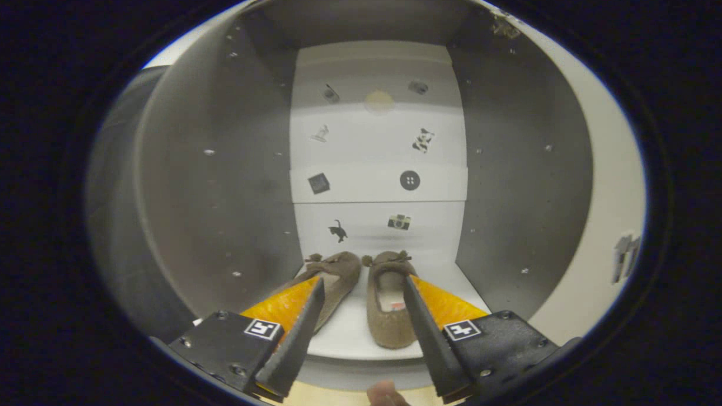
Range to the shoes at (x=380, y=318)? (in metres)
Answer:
0.177 m
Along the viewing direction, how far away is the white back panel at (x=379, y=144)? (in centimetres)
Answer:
34.6 cm
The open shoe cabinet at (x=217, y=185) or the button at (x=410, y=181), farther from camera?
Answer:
The button
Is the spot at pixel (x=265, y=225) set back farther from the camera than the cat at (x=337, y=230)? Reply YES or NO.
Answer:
NO
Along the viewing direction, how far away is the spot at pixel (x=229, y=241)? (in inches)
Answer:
7.4 in
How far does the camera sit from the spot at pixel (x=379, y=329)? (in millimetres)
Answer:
173 mm
